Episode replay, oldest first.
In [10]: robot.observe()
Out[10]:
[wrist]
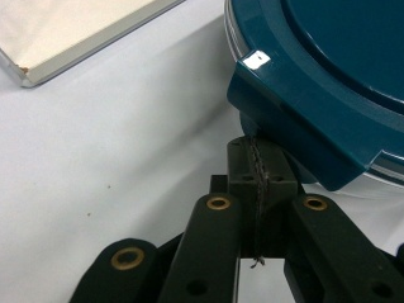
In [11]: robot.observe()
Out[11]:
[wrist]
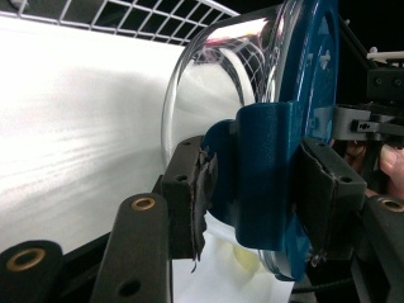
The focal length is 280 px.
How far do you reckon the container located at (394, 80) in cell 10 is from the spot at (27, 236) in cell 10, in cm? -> 15.9 centimeters or so.
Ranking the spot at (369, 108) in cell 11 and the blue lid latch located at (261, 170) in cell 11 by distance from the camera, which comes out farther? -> That's the spot at (369, 108) in cell 11.
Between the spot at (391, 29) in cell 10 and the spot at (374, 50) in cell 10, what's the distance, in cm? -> That's roughly 1.3 centimeters.
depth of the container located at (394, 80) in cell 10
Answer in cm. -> Around 7.9 centimeters.
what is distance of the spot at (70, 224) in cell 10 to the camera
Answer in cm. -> It's roughly 13.3 centimeters from the lens.
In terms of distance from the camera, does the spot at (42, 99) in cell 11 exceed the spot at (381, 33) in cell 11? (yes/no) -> No.
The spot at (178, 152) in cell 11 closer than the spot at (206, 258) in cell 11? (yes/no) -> Yes.
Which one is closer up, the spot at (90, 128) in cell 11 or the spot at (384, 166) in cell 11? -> That would be the spot at (384, 166) in cell 11.
